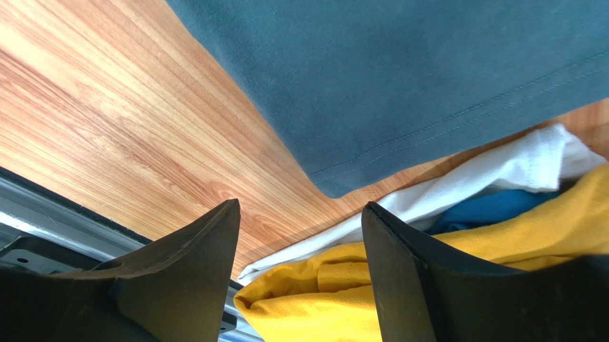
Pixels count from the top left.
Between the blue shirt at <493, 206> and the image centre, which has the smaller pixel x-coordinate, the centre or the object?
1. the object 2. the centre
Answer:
2
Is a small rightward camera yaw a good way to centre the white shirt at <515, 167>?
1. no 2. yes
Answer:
2
